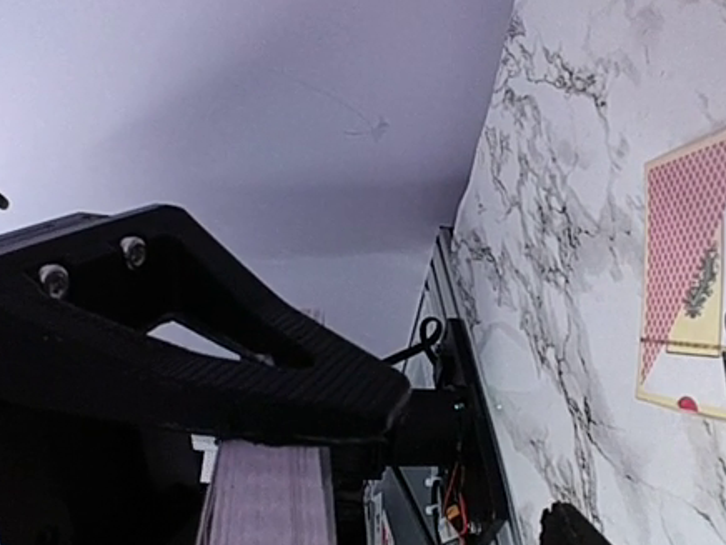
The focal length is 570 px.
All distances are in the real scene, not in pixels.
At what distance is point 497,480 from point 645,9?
0.301 metres

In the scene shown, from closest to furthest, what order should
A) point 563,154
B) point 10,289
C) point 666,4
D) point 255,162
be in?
point 10,289 < point 666,4 < point 563,154 < point 255,162

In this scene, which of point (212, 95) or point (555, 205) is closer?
point (555, 205)

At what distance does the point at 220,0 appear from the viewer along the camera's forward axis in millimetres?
435

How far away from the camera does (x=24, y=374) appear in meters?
0.080

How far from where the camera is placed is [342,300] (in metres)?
0.665

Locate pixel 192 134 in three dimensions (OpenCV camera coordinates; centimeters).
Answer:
(-16.2, -13.0, 51.7)

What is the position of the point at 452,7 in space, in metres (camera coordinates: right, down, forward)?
(0.075, -0.223, 0.446)

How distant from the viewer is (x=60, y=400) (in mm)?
81

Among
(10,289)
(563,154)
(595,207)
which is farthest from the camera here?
(563,154)

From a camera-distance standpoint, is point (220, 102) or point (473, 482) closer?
point (473, 482)

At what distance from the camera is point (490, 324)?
16.54 inches

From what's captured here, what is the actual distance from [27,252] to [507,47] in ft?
1.345

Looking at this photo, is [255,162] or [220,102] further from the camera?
[255,162]

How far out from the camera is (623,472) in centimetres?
22.6

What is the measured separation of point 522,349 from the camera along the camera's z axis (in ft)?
1.170

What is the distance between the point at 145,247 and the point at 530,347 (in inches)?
10.96

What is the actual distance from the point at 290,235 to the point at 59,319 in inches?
20.55

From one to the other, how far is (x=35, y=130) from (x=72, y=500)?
503mm

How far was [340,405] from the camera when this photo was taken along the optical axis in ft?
0.263

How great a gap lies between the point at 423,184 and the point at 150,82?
0.281 m

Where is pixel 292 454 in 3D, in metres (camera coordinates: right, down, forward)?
(-0.010, 0.026, 0.078)

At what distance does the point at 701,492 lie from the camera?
173mm
